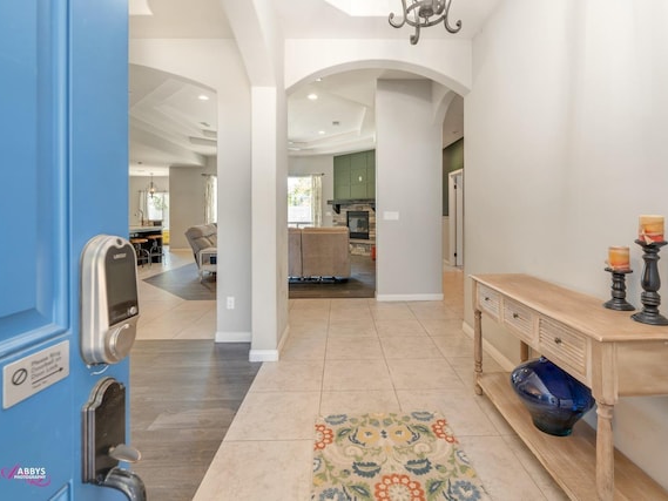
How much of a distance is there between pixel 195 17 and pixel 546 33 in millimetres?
2582

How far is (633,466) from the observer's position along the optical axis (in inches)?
55.7

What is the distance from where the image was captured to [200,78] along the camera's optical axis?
318 cm

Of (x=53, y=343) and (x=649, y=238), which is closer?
(x=53, y=343)

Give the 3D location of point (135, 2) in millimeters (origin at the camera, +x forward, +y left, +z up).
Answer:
(2768, 1535, 1926)

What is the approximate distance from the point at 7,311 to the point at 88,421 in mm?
190

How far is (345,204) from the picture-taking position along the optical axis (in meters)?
10.2

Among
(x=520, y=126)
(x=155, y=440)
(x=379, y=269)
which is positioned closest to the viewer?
(x=155, y=440)

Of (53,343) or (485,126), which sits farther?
(485,126)

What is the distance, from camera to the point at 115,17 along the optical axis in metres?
0.54

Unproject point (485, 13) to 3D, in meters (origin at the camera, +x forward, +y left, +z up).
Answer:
(2.75, -1.23, 1.93)

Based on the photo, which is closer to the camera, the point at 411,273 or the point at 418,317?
the point at 418,317

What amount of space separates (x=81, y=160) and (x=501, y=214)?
2.76m

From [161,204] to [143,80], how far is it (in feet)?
36.8

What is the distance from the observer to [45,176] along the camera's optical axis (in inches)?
16.1

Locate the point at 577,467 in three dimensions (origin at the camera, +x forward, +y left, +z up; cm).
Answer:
(138, -101, -90)

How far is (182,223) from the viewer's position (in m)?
11.9

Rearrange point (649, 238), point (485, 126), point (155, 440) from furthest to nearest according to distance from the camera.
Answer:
point (485, 126) → point (155, 440) → point (649, 238)

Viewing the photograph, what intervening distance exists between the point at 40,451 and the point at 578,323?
4.89ft

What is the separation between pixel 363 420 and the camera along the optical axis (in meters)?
1.97

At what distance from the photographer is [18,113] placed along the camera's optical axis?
1.22 feet

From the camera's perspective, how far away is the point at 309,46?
313 cm

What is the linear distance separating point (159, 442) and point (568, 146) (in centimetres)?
272
